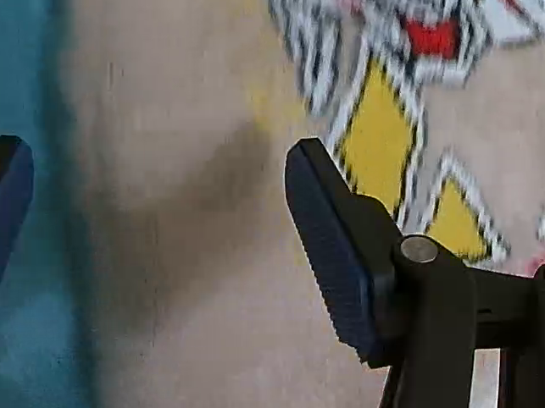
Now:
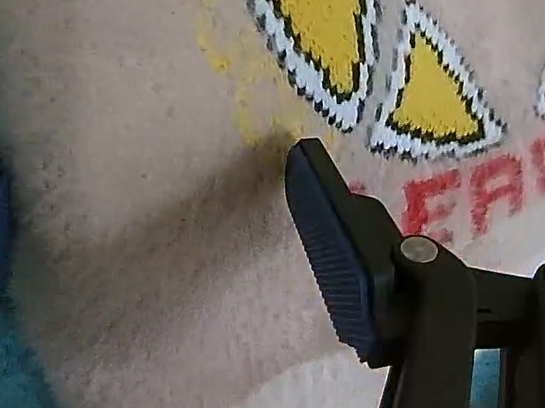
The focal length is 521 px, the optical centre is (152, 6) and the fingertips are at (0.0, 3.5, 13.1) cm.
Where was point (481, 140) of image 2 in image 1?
[488, 259]
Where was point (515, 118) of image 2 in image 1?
[519, 241]
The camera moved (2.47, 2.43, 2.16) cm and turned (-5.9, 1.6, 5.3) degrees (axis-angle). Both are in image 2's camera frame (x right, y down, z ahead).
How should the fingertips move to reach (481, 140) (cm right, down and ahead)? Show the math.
In image 1: (488, 259)
Lens distortion: too large to triangulate
Estimated depth ≈ 13.6 cm
Right of the camera ≈ 10.3 cm
Down from the camera ≈ 4.2 cm
Offset = (right, down, depth) − fingertips = (10.3, 4.2, 13.6) − (0.0, 3.5, 13.1) = (10.3, 0.7, 0.5) cm
Between the fingers? no
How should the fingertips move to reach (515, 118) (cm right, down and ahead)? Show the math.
In image 1: (519, 241)
Lens distortion: too large to triangulate
Estimated depth ≈ 13.9 cm
Right of the camera ≈ 12.0 cm
Down from the camera ≈ 3.7 cm
Offset = (right, down, depth) − fingertips = (12.0, 3.7, 13.9) − (0.0, 3.5, 13.1) = (12.0, 0.2, 0.8) cm
Between the fingers? no
